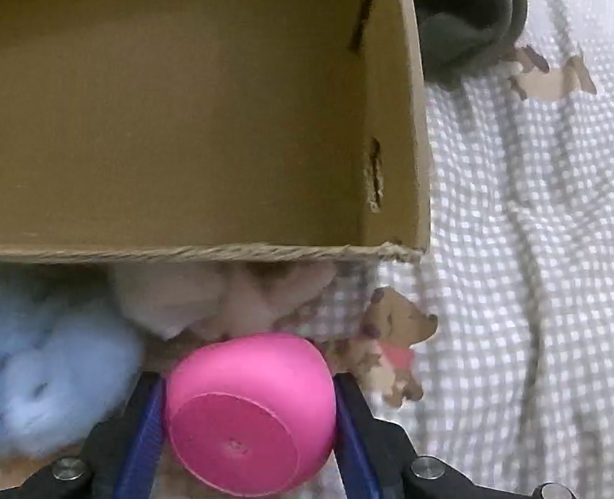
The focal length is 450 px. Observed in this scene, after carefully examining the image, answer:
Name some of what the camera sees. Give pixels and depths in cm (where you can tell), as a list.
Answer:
- light-blue plush (21, 380)
- pink soft cup-shaped toy (253, 416): 9.8 cm

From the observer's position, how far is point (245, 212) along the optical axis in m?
0.166

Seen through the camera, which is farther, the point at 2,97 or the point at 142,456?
the point at 2,97

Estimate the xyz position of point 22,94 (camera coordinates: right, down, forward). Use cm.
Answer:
(-13.5, -7.8, 17.3)

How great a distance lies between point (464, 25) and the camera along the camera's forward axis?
0.179 m

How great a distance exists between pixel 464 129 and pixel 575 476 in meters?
0.155

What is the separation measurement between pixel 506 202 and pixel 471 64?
0.068m

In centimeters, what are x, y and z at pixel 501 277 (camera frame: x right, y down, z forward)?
(7.9, 1.0, 16.8)

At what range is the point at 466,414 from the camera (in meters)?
0.139

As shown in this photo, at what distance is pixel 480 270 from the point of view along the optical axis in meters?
0.169

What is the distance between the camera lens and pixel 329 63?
175mm

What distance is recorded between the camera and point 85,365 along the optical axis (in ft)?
0.385

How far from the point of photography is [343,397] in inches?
4.19

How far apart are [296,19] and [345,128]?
0.057 meters

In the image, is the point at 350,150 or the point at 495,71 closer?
the point at 350,150

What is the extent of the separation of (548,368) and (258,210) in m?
0.127

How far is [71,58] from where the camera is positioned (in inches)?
6.91

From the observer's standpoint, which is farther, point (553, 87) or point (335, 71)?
point (553, 87)
